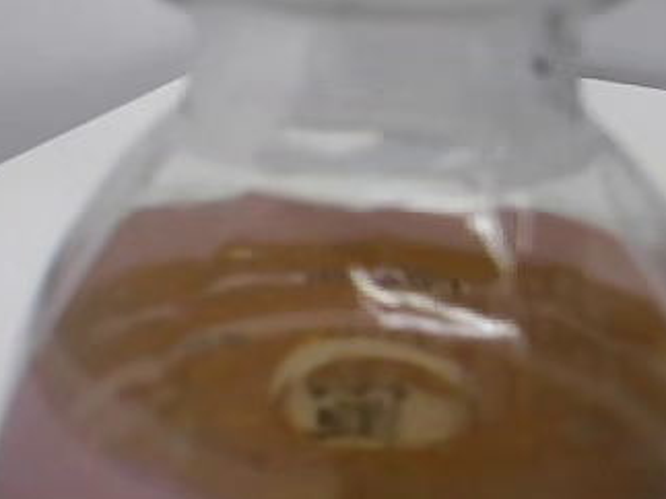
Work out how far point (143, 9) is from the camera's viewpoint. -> About 67.2 centimetres
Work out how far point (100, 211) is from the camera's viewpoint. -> About 47.1 centimetres
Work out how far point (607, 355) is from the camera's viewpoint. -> About 38.5 centimetres
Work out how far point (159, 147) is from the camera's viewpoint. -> About 53.9 centimetres
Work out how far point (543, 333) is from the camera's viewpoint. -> About 39.5 centimetres
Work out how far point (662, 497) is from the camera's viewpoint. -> About 31.8 centimetres
